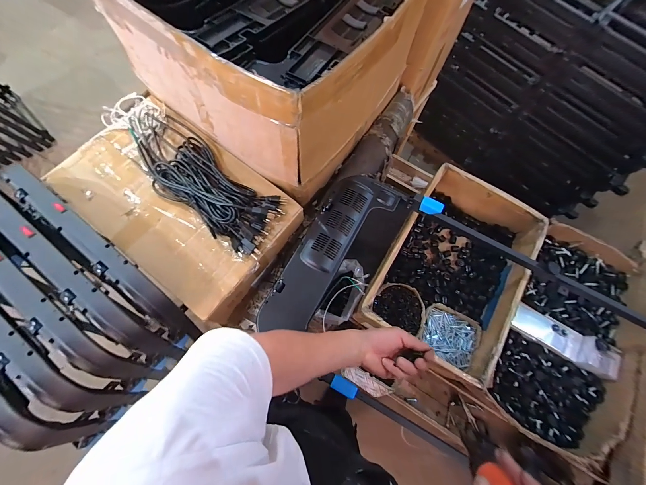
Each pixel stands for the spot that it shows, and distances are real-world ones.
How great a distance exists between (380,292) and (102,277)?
65.6 centimetres

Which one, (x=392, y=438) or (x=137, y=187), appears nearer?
(x=137, y=187)

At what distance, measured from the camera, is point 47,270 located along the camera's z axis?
1.642ft

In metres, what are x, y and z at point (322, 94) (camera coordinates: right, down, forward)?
(0.000, -0.255, 0.483)

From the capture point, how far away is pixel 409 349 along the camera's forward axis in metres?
0.541

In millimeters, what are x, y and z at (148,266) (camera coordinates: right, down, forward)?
(-393, 55, 627)

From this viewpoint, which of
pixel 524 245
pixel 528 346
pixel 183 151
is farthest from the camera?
pixel 524 245

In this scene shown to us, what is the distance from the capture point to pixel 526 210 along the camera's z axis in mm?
802

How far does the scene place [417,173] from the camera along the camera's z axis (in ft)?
3.654

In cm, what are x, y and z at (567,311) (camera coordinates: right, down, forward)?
(71.5, 20.2, 81.5)

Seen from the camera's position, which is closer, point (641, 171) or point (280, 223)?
point (280, 223)

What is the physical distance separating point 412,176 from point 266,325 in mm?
828

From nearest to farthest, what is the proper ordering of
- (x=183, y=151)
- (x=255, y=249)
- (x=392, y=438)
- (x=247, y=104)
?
(x=247, y=104) < (x=255, y=249) < (x=183, y=151) < (x=392, y=438)

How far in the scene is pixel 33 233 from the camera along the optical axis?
1.684ft

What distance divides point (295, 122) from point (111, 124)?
568 mm

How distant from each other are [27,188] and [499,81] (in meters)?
1.803

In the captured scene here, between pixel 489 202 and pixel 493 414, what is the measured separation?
24.71 inches

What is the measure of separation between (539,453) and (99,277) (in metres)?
1.119

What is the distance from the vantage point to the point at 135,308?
51.2 centimetres

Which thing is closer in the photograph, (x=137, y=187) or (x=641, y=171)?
(x=137, y=187)

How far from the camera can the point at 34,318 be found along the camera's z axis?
0.472 m

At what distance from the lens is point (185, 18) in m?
0.603

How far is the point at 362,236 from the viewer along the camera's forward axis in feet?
3.589
